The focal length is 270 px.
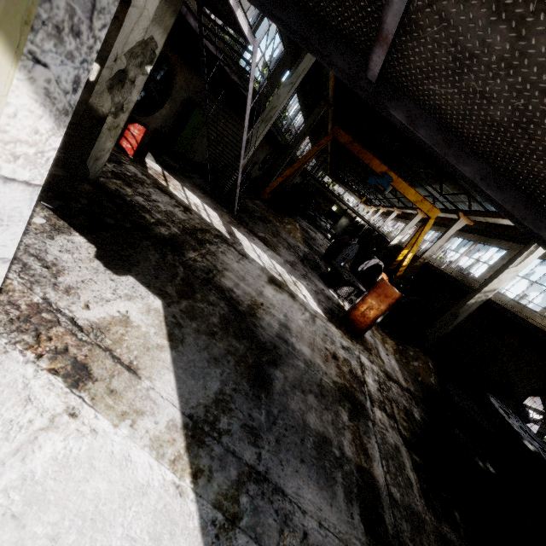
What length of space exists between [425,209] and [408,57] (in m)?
19.4

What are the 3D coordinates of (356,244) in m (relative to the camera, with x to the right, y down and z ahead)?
(4.95, -1.70, 16.23)

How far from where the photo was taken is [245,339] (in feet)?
16.6

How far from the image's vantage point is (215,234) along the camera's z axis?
27.3ft

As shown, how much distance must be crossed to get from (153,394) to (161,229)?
417 cm

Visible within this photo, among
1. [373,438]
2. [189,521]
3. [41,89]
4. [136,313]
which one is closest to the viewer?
[41,89]

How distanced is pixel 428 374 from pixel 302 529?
935 cm

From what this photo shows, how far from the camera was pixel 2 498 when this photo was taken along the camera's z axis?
1.83 meters

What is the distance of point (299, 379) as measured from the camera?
17.1 ft

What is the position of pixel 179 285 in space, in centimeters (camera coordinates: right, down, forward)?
(-173, 23, 505)

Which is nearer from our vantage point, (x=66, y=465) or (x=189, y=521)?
(x=66, y=465)

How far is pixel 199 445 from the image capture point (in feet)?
9.75

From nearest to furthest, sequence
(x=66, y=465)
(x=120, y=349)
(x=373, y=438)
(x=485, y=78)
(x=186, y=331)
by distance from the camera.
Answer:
(x=485, y=78)
(x=66, y=465)
(x=120, y=349)
(x=186, y=331)
(x=373, y=438)

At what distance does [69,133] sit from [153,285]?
5.73 metres

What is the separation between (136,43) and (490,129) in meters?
5.59

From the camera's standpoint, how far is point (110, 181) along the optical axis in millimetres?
6539

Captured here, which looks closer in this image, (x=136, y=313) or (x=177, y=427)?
(x=177, y=427)

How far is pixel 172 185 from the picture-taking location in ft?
30.6

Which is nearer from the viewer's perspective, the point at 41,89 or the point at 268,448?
the point at 41,89

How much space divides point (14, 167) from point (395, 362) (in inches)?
441

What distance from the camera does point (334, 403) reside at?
17.5ft

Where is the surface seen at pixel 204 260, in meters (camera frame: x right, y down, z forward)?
(-1.63, -0.29, 6.48)

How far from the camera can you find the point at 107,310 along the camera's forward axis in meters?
3.57
